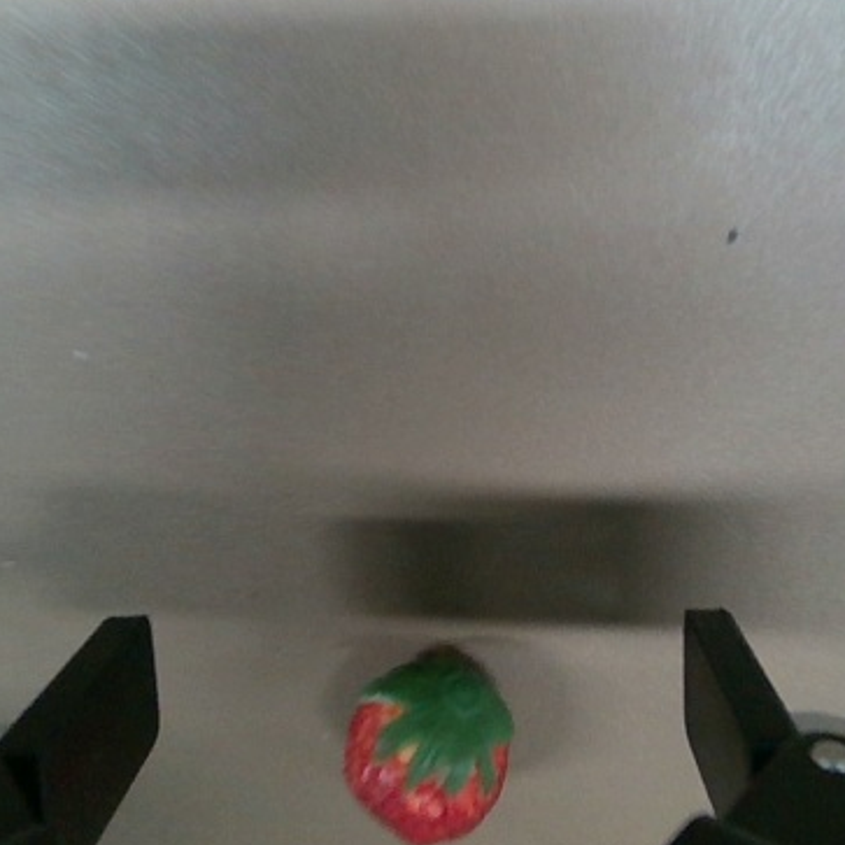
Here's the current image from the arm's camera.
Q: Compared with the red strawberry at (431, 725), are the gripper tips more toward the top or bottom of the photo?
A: top
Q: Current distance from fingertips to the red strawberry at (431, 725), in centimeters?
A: 1.9 cm
